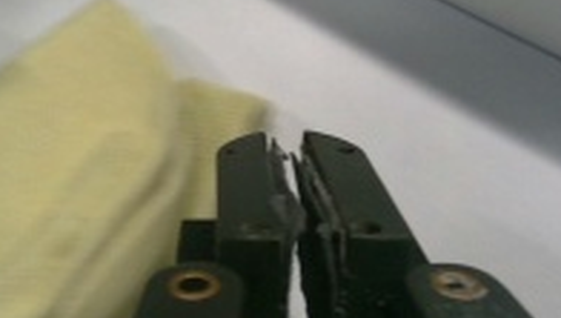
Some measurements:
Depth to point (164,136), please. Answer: It's about 14.8 cm away.
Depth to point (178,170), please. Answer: It's about 14.2 cm away.
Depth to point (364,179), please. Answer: It's about 8.4 cm away.
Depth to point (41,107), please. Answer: It's about 16.1 cm away.
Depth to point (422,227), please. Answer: It's about 15.4 cm away.
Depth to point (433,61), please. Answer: It's about 18.1 cm away.
